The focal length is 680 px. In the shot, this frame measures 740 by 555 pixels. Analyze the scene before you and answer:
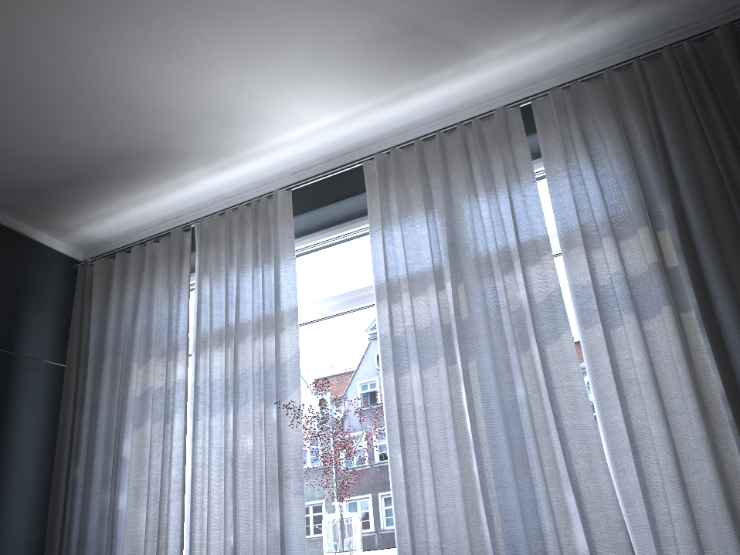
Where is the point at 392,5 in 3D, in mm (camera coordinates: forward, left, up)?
(2955, -94, 1167)

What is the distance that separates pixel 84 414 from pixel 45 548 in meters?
0.72

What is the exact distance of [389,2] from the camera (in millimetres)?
2942

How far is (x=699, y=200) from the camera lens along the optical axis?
274 cm

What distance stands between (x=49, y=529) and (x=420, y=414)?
7.24ft

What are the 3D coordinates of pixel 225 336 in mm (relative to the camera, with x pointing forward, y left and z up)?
(3534, 747, -308)

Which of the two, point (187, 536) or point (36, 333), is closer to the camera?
point (187, 536)

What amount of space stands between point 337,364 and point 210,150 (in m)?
1.36

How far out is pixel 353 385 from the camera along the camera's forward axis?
11.8ft

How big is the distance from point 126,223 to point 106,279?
39 centimetres

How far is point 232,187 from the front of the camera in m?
4.10

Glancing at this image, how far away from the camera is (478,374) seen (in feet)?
9.34

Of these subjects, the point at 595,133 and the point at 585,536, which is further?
the point at 595,133

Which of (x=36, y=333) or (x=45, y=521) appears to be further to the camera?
(x=36, y=333)

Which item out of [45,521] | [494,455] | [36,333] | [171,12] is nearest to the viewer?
[494,455]

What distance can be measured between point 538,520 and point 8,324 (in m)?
3.19

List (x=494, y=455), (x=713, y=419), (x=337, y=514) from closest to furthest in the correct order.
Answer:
(x=713, y=419) → (x=494, y=455) → (x=337, y=514)

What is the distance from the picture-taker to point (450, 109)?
361 centimetres

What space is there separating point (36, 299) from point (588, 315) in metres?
3.30

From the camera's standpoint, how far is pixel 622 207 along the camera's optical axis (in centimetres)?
283

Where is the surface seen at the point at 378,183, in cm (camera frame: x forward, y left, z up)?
(344, -4, 47)

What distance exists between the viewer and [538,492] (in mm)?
2581

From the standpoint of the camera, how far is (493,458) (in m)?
2.69
